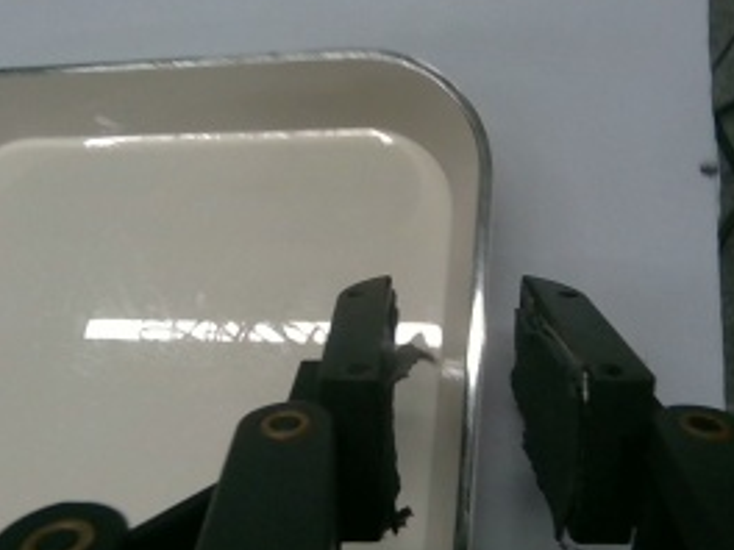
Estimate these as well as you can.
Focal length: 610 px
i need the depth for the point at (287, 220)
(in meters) 0.140
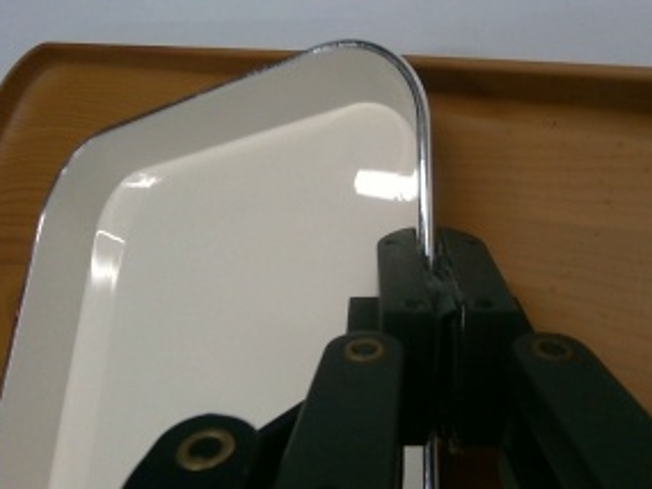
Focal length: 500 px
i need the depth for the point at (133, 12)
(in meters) 0.254
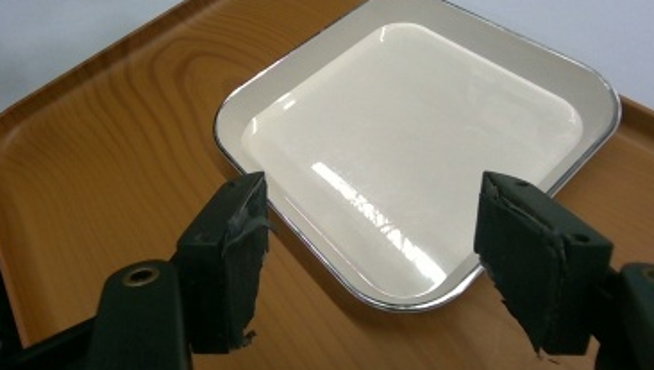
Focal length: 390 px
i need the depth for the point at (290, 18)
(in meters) 0.265
